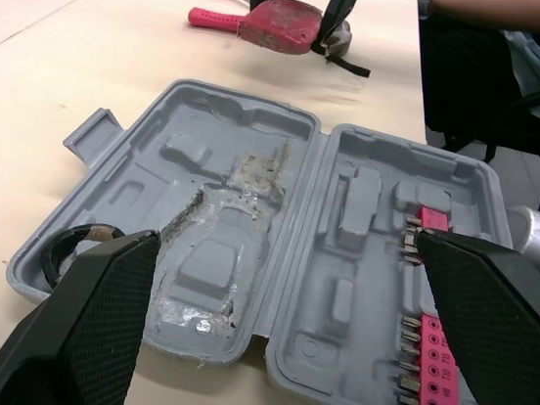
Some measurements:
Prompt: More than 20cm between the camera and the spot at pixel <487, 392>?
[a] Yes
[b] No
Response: [b] No

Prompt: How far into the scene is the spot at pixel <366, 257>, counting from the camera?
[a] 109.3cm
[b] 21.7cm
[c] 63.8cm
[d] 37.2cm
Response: [b] 21.7cm

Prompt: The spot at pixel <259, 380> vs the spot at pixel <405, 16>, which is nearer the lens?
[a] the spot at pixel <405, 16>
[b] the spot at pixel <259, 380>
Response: [b] the spot at pixel <259, 380>

